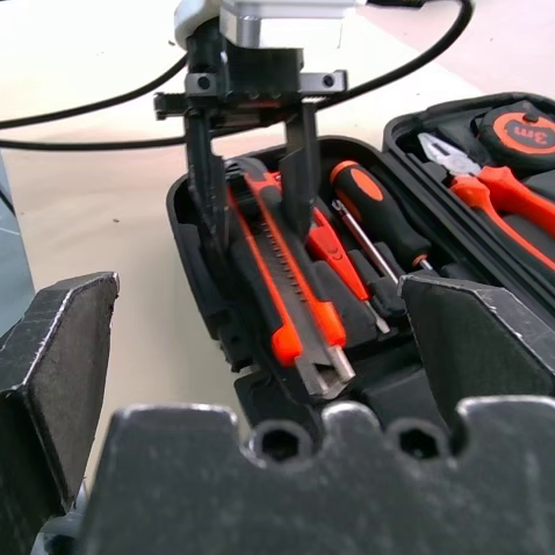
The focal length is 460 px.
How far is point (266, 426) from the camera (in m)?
0.054
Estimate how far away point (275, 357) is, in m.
0.192
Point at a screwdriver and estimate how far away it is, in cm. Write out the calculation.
Position in the image: (372, 206)
Edges: (370, 231), (397, 204)
Apparent size = sqrt((397 - 370)**2 + (231 - 204)**2) = 38 px
Actual size ~ 2.2 cm
Distance = focal length * actual size / apparent size = 460 * 2.2 / 38 = 26.6 cm
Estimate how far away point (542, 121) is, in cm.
30.9
